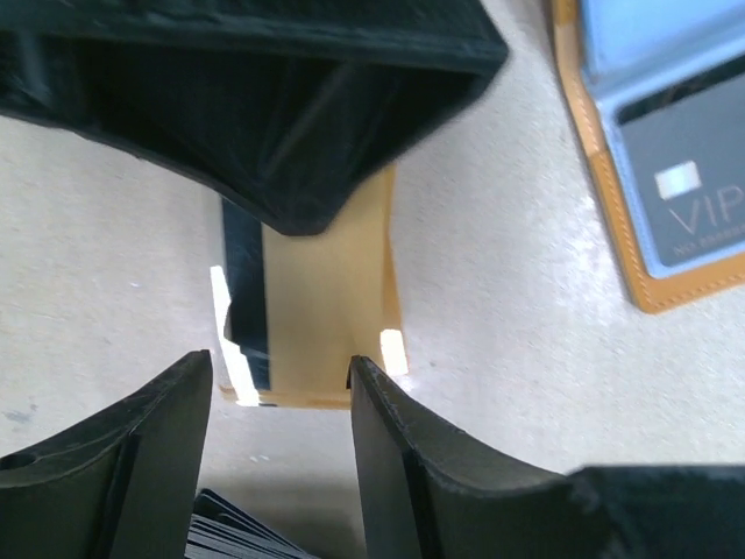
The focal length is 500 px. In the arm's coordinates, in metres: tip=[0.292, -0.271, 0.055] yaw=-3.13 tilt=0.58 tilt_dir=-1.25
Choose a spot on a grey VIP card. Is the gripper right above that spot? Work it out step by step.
Grey VIP card: at (707, 140)
Spot straight below the gripper: (286, 352)
Error right in the image ≈ 0.120 m
Error up in the image ≈ 0.067 m
Image right, in the arm's axes = (cos(yaw), sin(yaw)) = (cos(-3.13), sin(-3.13)) = (-1.000, -0.012)
Image up, in the arm's axes = (-sin(yaw), cos(yaw)) = (0.012, -1.000)
Move = error right · image right + error up · image up = 0.120 · (-1.000, -0.012) + 0.067 · (0.012, -1.000) = (-0.119, -0.068) m
Goal = tip + move = (0.292, -0.271) + (-0.119, -0.068) = (0.173, -0.339) m
Distance to move = √((-0.119)² + (-0.068)²) = 0.137 m
Lined up (within 0.02 m)? 0.137 ≥ 0.02, so no
